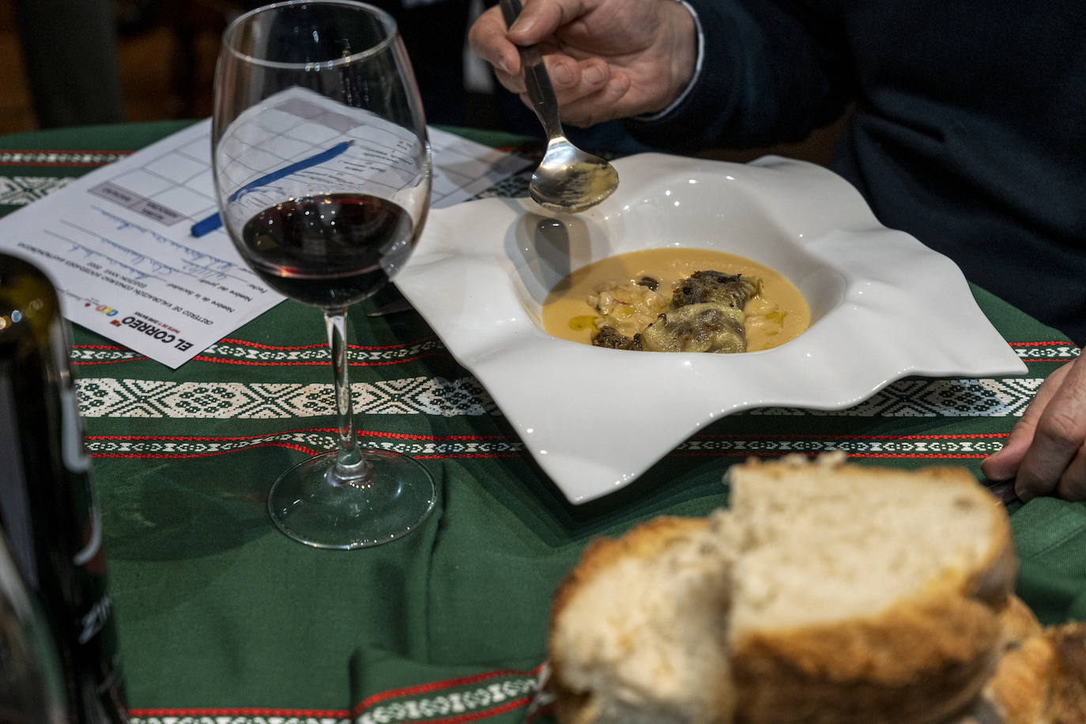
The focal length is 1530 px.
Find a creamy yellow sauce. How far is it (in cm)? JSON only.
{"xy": [671, 269], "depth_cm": 83.7}
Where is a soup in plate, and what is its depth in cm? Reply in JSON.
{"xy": [676, 303], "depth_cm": 79.3}
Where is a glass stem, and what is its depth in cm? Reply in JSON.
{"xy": [342, 403], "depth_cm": 66.2}
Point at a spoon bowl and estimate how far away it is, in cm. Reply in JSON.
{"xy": [571, 178], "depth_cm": 83.3}
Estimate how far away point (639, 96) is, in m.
0.93
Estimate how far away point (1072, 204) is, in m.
0.87
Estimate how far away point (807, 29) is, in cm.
101.5
